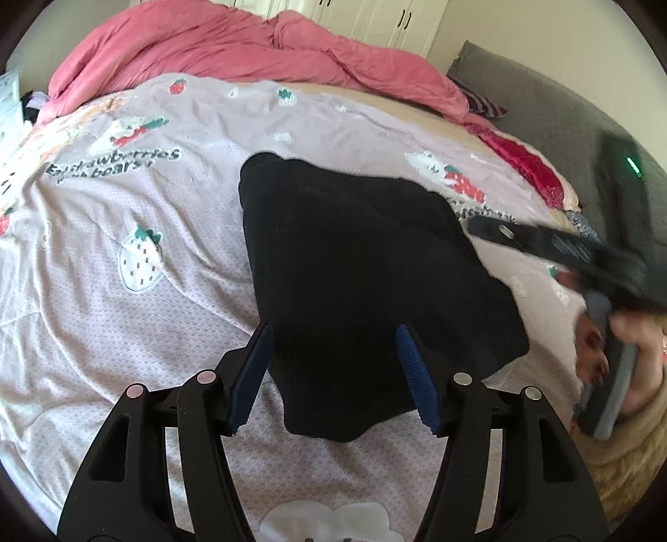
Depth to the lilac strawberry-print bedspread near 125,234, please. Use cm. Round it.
18
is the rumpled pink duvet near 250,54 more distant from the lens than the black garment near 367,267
Yes.
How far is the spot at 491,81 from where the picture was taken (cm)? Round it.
113
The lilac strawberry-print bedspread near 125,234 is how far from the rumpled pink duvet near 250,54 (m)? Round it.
0.81
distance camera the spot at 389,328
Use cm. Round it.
14
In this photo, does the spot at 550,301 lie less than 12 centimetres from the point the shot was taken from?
No.
